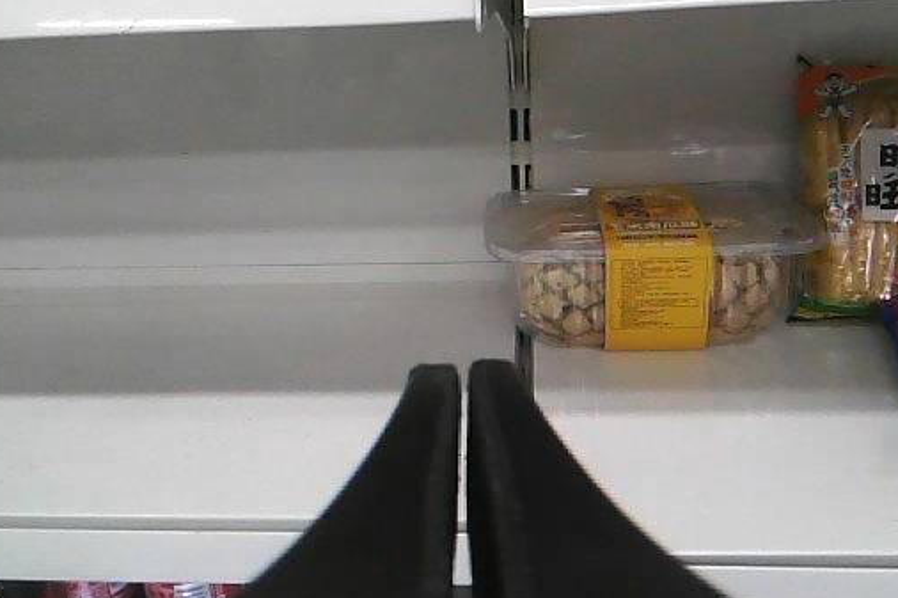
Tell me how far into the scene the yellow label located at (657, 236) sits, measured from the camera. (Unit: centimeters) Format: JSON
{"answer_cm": 61.3}
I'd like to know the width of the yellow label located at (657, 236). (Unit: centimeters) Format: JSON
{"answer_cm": 7.2}
